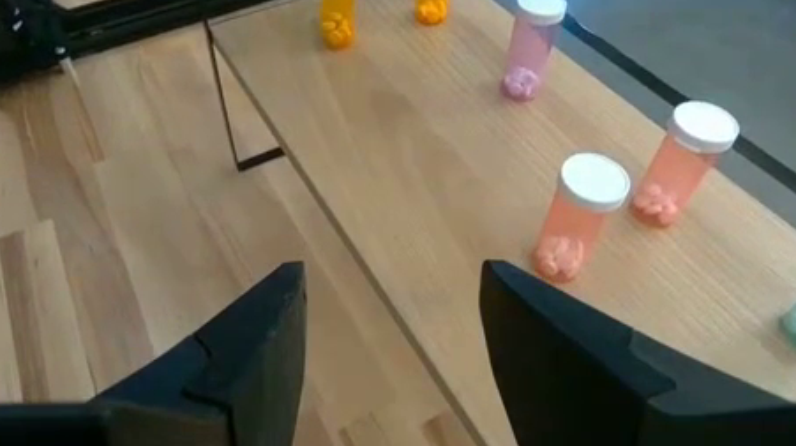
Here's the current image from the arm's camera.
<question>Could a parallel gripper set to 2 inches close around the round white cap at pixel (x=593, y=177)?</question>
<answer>yes</answer>
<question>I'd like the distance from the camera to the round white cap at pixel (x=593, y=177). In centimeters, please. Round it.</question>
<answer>~22 centimeters</answer>
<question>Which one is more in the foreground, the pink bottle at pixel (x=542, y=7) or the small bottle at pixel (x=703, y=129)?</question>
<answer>the small bottle</answer>
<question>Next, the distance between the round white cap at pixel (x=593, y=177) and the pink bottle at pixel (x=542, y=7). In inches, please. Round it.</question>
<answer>~5 inches</answer>
